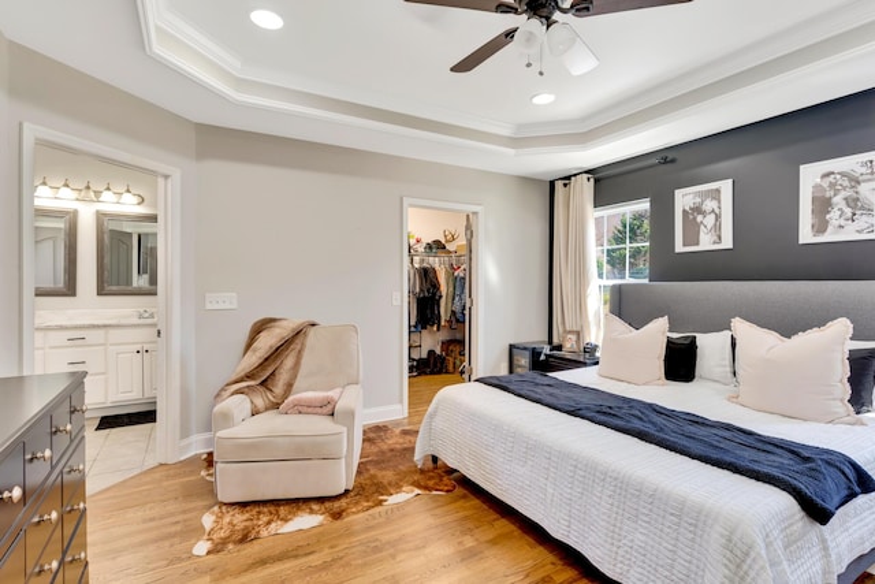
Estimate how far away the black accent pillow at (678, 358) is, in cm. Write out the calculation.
Opposite edges: (680, 335), (680, 382)
True size ≈ 32.5 cm
Size in the image = 382 - 335 = 47 px
Focal length ≈ 420 px
Depth = focal length * true size / size in the image = 420 * 32.5 / 47 = 290.4 cm
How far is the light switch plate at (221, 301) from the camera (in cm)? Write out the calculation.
Opposite edges: (204, 301), (237, 301)
True size ≈ 25.2 cm
Size in the image = 237 - 204 = 33 px
Depth = focal length * true size / size in the image = 420 * 25.2 / 33 = 320.7 cm
